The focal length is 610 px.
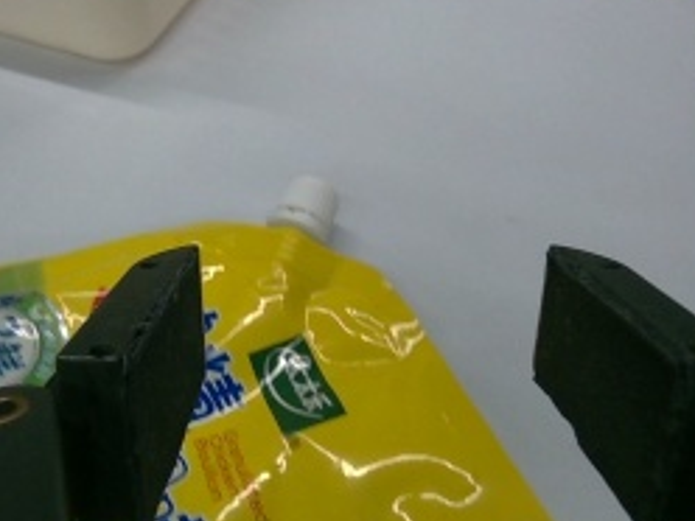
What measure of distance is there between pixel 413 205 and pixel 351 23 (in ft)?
0.39

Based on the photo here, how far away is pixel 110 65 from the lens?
0.27 m

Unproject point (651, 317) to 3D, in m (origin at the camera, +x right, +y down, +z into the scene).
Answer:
(0.039, 0.007, 0.079)

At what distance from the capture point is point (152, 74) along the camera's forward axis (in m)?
0.27

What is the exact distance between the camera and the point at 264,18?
0.30 meters

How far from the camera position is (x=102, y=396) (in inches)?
2.65

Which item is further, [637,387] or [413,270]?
[413,270]

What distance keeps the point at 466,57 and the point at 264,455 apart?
21.3 centimetres

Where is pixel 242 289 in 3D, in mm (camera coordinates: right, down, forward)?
(-34, 9, 194)

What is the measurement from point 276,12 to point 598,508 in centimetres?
25.6

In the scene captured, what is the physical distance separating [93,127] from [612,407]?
22.9 centimetres

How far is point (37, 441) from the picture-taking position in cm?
6.1

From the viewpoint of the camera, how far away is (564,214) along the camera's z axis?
242mm

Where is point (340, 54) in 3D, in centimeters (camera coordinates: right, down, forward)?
(-0.4, -9.8, 28.7)

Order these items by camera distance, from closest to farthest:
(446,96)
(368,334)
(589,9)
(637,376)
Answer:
(637,376)
(368,334)
(446,96)
(589,9)

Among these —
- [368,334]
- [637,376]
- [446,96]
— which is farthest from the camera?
[446,96]

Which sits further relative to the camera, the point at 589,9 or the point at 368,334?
the point at 589,9

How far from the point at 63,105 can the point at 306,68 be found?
0.11 m

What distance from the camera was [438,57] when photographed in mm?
292

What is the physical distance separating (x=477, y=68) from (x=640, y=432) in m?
0.24

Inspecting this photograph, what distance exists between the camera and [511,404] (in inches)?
7.63

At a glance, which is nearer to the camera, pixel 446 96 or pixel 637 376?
pixel 637 376

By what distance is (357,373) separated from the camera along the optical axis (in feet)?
0.60
